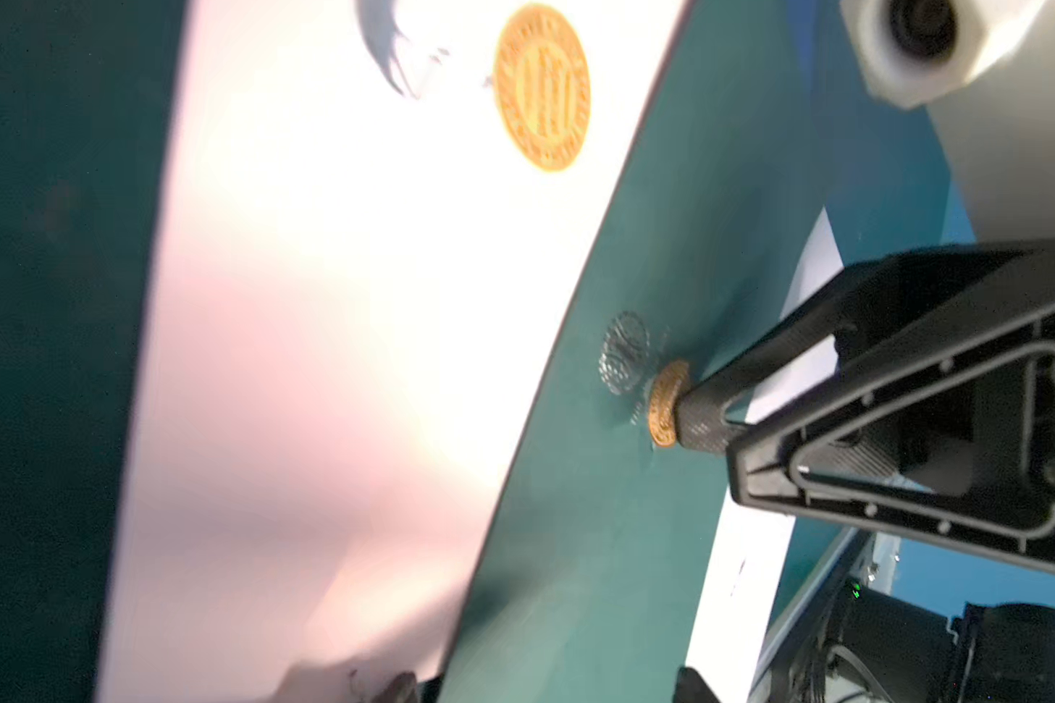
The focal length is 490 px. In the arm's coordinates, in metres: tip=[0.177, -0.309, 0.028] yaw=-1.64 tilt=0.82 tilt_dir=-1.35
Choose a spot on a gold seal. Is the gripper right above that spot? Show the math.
Gold seal: pixel (538, 67)
Where the gripper would land: (485, 631)
Offset right in the image ~ 0.014 m
Offset up in the image ~ 0.105 m
Image right, in the arm's axes = (cos(yaw), sin(yaw)) = (cos(-1.64), sin(-1.64)) = (-0.069, -0.998)
Image up, in the arm's axes = (-sin(yaw), cos(yaw)) = (0.998, -0.069)
Move = offset right * image right + offset up * image up = 0.014 * (-0.069, -0.998) + 0.105 * (0.998, -0.069) = (0.104, -0.021) m
Goal = tip + move = (0.177, -0.309) + (0.104, -0.021) = (0.281, -0.330) m
Length of the move = sqrt(0.104**2 + (-0.021)**2) = 0.106 m
Lined up (within 0.02 m)? 0.106 >= 0.02, so no
